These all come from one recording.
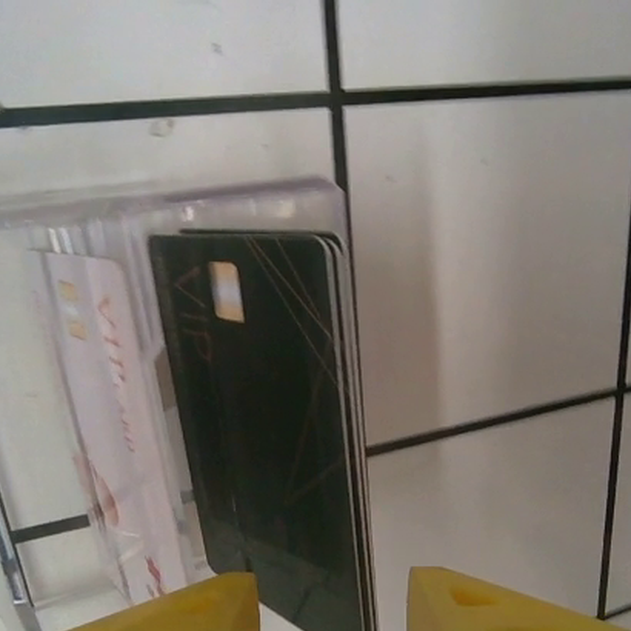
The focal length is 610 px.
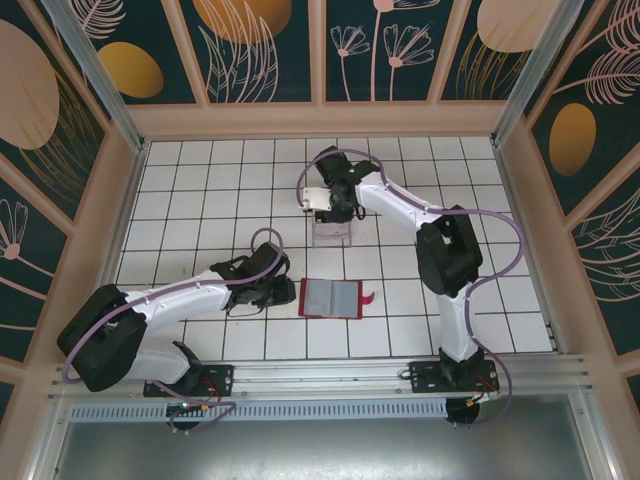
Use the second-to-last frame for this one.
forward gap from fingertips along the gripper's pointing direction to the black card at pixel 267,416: 3.4 cm
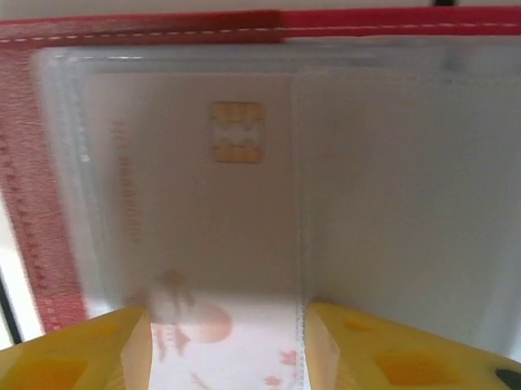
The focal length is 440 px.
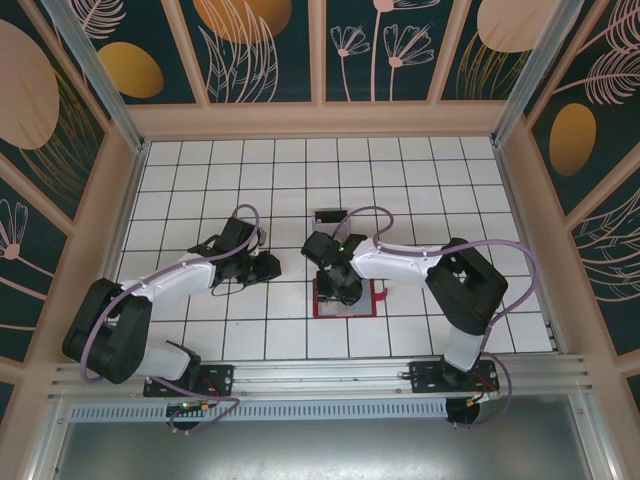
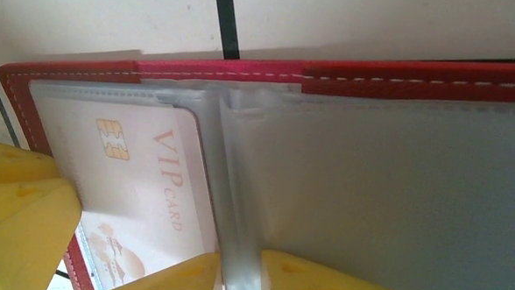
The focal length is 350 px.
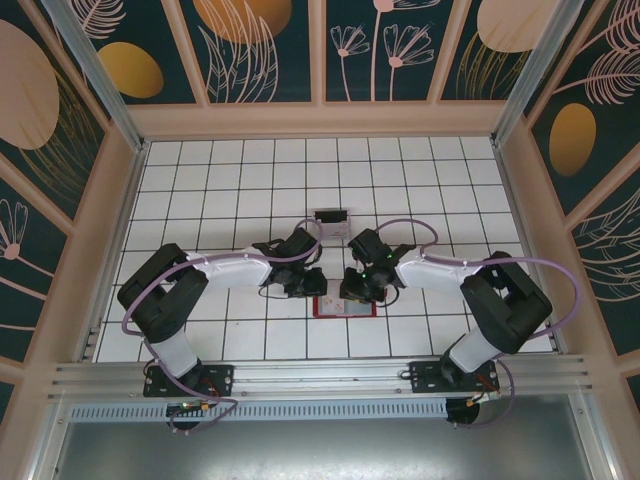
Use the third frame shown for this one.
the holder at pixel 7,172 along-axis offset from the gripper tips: 1.5 cm
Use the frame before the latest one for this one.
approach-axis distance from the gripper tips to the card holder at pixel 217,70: 0.6 cm
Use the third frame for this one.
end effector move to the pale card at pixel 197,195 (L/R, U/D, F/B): 0.6 cm to the left, 3.0 cm up, 0.4 cm forward
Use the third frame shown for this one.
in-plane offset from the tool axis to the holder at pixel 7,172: 4.7 cm to the left, 2.9 cm up
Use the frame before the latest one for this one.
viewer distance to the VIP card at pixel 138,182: 9.7 cm
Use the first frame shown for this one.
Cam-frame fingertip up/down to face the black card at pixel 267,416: Up
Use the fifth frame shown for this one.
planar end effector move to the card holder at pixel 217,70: 0.6 cm to the left, 5.3 cm up
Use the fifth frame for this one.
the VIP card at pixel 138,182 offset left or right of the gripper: 2.9 cm to the left
